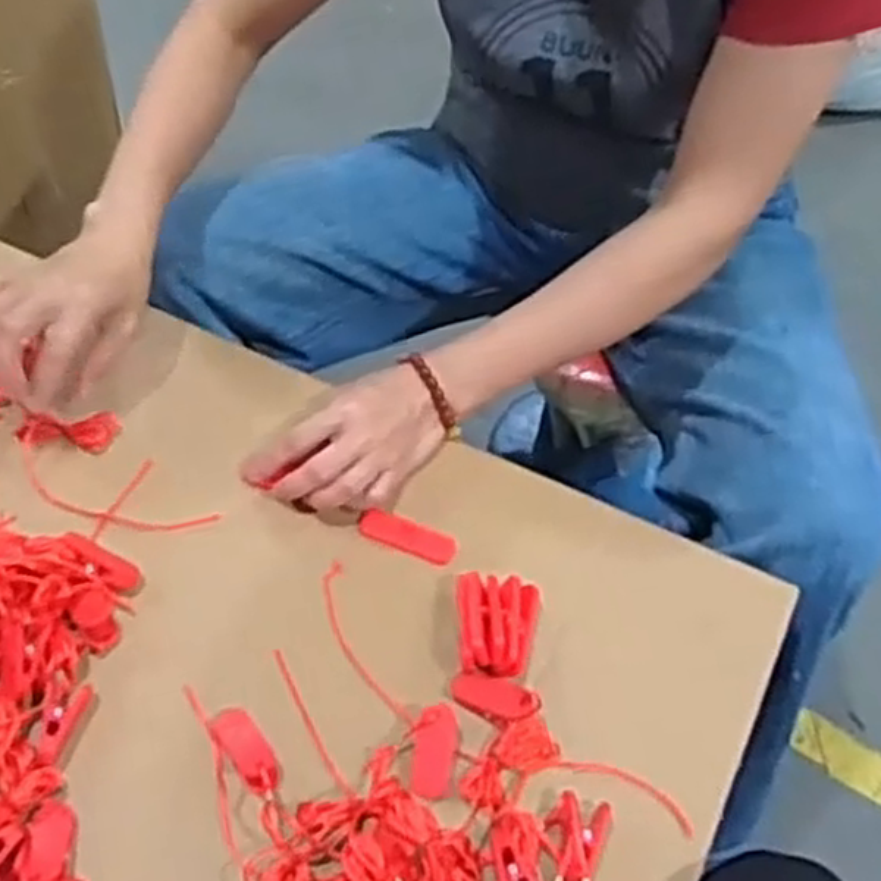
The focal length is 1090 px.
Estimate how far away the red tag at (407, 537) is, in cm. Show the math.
Edges: (359, 517), (456, 554)
Real size ≈ 6.4 cm
Size in the image = √((456 − 359)² + (554 − 517)²) = 104 px
Depth = focal length × real size / size in the image = 1090 × 6.4 / 104 = 67.1 cm
